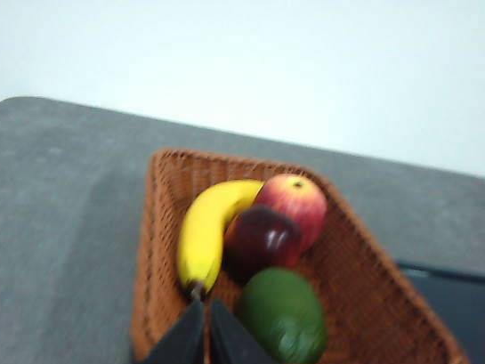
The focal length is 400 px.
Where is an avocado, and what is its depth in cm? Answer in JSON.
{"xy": [282, 315], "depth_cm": 24.3}
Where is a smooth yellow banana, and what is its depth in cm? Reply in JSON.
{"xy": [205, 230], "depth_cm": 32.5}
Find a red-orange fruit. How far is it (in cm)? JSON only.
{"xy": [297, 201], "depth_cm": 35.3}
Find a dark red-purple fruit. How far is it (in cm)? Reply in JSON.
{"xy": [262, 241], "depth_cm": 31.0}
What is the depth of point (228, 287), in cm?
33.3
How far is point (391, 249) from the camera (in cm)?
46.4
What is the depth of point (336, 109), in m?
0.719
